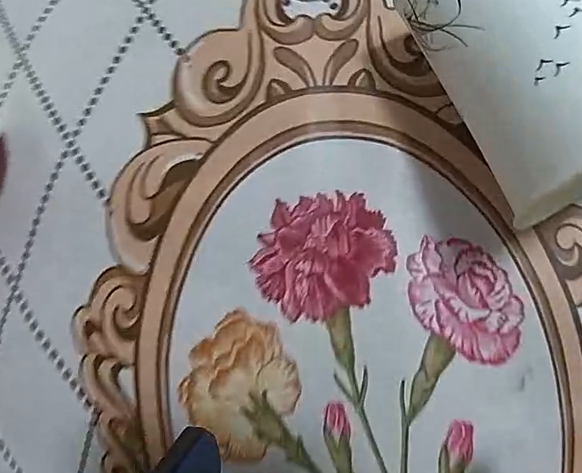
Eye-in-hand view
Could you estimate how far the point at (531, 98) is from the camera (cm)? Format: JSON
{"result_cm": 11.2}
Work out how far the point at (283, 369) is from the camera's viewpoint. I need it in cm. Format: JSON
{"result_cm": 17.0}
Range to the point at (140, 25) (cm)? Format: JSON
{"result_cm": 19.7}
Roughly how far is the point at (109, 263) from the point at (531, 98) in the actual scene (cm)? Format: JSON
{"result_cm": 15.7}
What's the length of the vector from the point at (275, 177) to the point at (140, 25) (cm)? Format: JSON
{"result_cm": 9.7}
